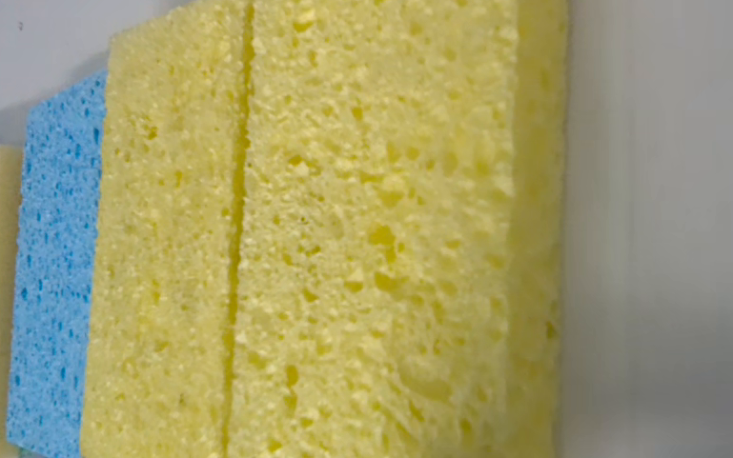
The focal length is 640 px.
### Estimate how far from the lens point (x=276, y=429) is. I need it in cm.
13.6 cm

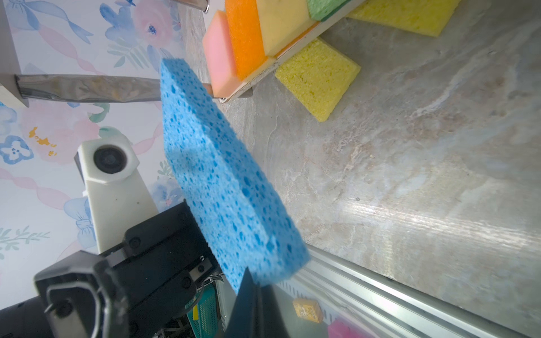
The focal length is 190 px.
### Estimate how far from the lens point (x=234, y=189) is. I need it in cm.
8.0 cm

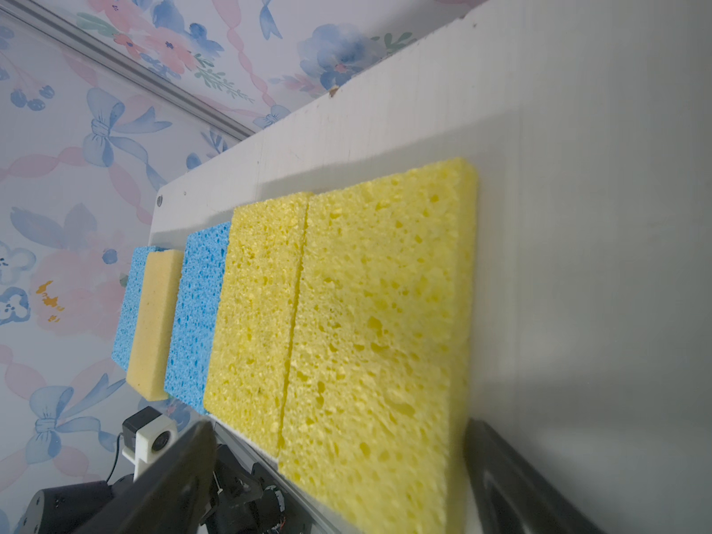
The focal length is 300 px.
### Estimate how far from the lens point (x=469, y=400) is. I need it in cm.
10.1 cm

